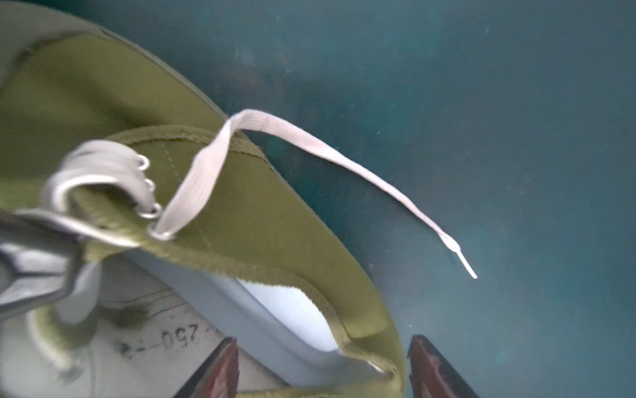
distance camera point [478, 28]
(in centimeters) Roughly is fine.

About 19cm.

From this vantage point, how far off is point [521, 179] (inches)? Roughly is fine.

About 8in.

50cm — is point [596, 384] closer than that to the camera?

Yes.

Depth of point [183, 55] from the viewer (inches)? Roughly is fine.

About 6in.

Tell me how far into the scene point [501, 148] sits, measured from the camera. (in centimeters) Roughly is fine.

About 19cm.

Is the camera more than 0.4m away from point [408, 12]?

No.

